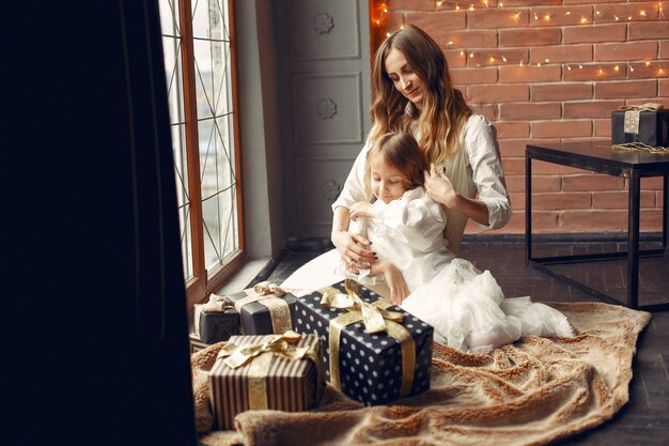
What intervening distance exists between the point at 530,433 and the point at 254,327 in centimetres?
95

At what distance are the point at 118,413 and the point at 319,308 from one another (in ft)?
3.63

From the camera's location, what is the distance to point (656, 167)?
10.5ft

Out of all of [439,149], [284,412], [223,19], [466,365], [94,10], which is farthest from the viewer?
[223,19]

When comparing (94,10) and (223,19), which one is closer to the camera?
(94,10)

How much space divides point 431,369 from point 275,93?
2.43m

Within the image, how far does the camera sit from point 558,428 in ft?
7.25

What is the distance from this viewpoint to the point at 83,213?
1365 millimetres

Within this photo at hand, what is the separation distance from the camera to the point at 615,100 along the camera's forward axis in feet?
15.5

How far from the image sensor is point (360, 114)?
4711 millimetres

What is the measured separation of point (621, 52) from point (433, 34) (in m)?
1.02

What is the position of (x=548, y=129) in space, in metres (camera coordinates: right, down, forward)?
(1.19, -0.52, 4.81)

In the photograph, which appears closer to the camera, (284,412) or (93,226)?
(93,226)

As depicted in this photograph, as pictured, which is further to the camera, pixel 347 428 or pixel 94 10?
pixel 347 428

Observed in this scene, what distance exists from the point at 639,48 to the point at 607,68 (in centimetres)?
19

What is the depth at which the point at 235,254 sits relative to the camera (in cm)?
434

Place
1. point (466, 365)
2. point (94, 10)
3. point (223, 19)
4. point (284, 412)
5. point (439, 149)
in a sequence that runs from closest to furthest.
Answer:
1. point (94, 10)
2. point (284, 412)
3. point (466, 365)
4. point (439, 149)
5. point (223, 19)

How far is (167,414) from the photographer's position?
157 centimetres

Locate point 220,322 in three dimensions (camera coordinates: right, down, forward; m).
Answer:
(-0.37, 0.32, 2.81)

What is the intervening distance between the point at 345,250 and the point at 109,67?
69.5 inches

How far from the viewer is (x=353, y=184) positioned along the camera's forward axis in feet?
10.9

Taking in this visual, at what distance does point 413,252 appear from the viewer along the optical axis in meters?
3.02

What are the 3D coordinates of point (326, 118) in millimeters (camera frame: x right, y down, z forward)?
(-44, -575, 4750)
